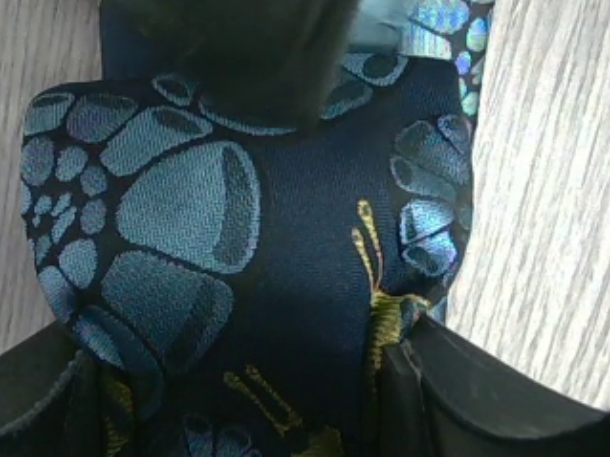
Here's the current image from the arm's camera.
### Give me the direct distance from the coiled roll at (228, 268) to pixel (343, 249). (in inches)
approximately 0.6in

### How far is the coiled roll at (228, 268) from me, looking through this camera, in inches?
approximately 3.6in

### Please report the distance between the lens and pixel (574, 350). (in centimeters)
approximately 16.9cm

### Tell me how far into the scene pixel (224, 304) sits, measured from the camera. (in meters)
approximately 0.092m

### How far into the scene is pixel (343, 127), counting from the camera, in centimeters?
approximately 9.8cm

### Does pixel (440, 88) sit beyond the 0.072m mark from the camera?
yes

